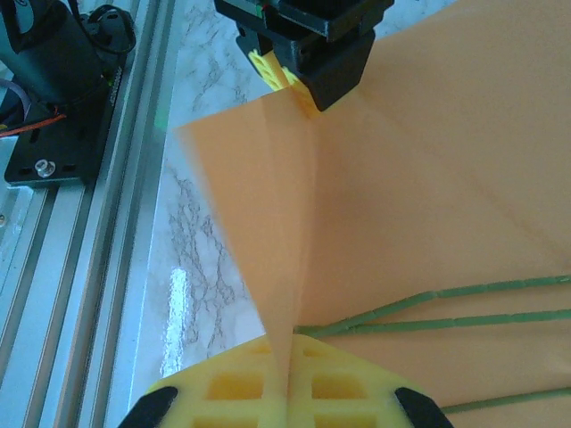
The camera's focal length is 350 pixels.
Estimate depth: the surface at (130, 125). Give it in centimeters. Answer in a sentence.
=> The z-distance from the camera to the surface at (130, 125) is 30.1 centimeters.
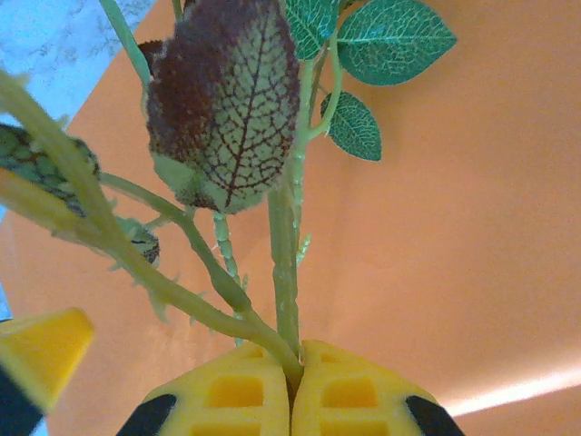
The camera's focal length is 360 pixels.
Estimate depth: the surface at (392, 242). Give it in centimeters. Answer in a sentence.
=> The z-distance from the camera to the surface at (392, 242) is 16.2 centimeters.
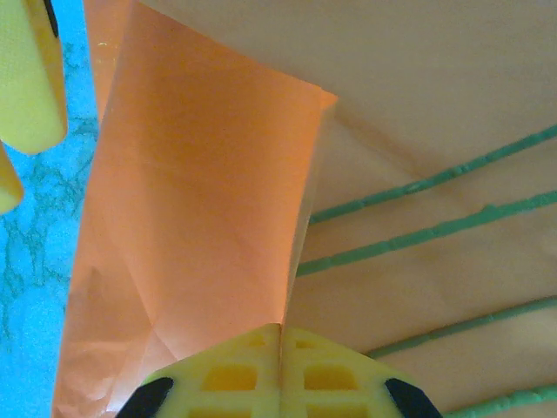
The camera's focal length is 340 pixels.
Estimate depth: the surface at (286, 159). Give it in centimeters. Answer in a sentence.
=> The z-distance from the camera to the surface at (286, 159) is 16.6 centimeters.
